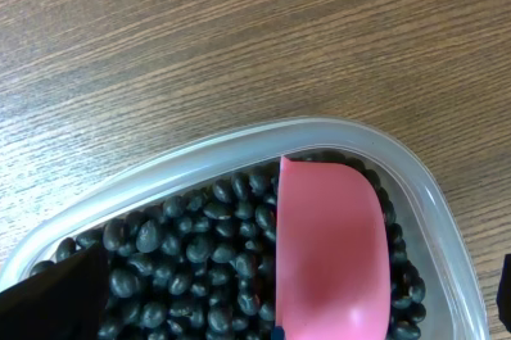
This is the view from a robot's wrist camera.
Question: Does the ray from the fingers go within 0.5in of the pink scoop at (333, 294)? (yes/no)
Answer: No

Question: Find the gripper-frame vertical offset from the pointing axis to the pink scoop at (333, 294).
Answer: Move 3.1cm down.

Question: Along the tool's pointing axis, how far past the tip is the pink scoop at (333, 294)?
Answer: Still 2.2cm.

